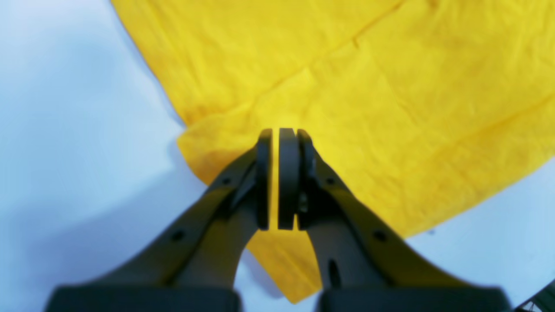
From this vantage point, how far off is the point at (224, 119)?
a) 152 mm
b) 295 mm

a)

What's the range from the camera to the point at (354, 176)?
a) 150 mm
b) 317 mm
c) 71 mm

a)

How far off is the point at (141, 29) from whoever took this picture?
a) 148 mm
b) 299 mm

a)

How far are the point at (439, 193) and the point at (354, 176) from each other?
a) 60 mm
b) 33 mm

a)

